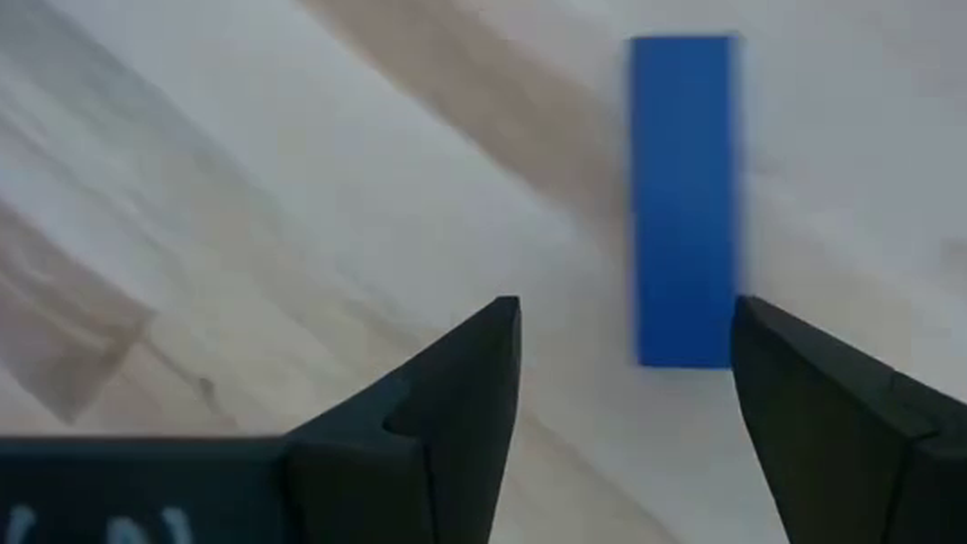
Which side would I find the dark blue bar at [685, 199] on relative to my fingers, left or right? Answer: Hmm, right.
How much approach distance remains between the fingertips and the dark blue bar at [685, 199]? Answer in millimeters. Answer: 26 millimeters from the fingertips.
